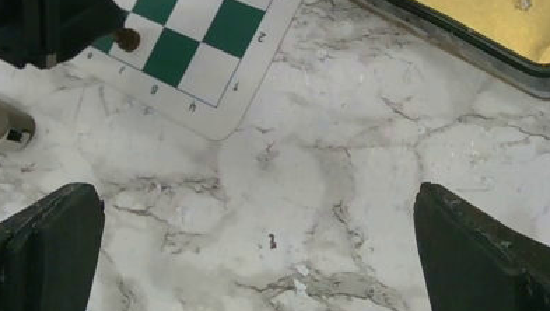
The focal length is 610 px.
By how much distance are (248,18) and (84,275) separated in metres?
0.304

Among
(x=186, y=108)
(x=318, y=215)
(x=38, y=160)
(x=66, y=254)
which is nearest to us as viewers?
(x=66, y=254)

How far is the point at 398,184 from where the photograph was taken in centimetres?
35.2

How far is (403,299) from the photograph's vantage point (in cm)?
33.9

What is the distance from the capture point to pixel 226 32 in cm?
42.2

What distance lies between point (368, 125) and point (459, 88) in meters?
0.057

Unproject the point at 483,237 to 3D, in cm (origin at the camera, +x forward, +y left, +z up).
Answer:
(10.4, -3.6, -1.4)

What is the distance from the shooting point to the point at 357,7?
0.385 meters

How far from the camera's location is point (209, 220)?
15.75 inches

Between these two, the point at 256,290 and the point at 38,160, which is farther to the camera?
the point at 38,160

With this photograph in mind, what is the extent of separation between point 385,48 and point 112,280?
241 millimetres

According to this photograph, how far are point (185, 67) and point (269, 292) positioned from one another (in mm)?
167

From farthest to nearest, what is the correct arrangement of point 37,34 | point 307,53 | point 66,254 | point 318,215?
point 307,53 > point 318,215 > point 37,34 > point 66,254

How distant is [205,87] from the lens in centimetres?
42.0

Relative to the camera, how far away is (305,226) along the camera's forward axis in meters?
0.371

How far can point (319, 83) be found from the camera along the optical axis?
38.5cm

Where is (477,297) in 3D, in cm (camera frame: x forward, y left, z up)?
(10.5, -3.4, -2.4)

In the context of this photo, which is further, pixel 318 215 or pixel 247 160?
pixel 247 160

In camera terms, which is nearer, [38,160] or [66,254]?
[66,254]

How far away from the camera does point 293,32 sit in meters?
0.401

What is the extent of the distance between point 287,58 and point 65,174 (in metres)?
0.194

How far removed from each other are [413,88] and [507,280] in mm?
279

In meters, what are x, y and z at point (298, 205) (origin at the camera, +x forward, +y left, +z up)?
(0.375, -0.014, -0.030)
